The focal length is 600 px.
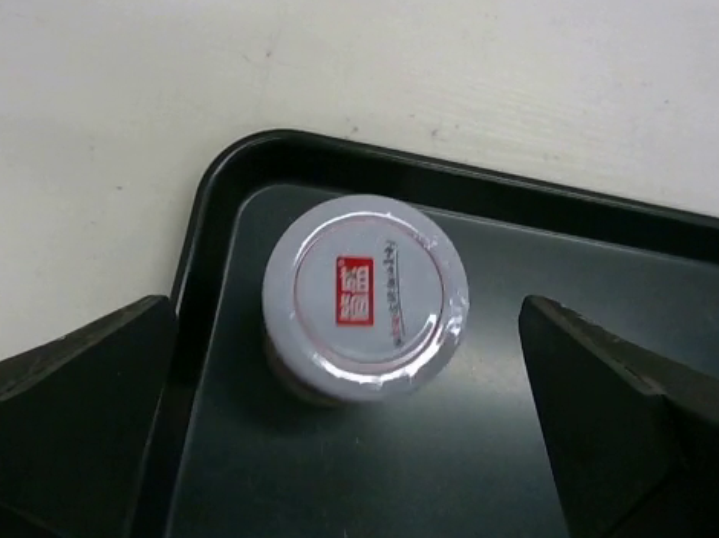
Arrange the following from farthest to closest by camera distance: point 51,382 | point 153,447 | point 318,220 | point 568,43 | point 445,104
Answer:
point 568,43
point 445,104
point 153,447
point 318,220
point 51,382

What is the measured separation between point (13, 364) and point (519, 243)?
0.237 m

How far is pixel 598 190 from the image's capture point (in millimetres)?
307

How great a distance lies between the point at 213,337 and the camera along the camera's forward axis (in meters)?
0.259

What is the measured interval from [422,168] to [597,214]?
89 millimetres

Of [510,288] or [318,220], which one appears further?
[510,288]

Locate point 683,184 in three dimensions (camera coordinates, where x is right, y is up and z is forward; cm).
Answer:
(17.5, 4.6, 31.7)

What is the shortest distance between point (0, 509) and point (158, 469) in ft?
0.515

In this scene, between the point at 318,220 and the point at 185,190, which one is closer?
the point at 318,220

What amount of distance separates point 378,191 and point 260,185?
0.055 metres

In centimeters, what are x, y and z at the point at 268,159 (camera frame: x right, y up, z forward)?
(-4.1, 4.9, 26.6)

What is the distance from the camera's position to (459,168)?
271 millimetres

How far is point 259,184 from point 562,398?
189 millimetres

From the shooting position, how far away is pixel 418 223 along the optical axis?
0.183 metres

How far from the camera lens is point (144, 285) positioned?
260 mm

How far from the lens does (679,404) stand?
0.258ft

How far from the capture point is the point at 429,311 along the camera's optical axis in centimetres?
17.7

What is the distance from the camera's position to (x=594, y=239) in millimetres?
298

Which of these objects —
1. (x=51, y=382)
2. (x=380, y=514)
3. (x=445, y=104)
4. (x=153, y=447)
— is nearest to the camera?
(x=51, y=382)

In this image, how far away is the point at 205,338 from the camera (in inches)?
10.10

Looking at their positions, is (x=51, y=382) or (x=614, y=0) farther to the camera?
(x=614, y=0)

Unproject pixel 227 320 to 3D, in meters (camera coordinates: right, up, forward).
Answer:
(-0.057, -0.022, 0.261)

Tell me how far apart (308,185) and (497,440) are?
145mm
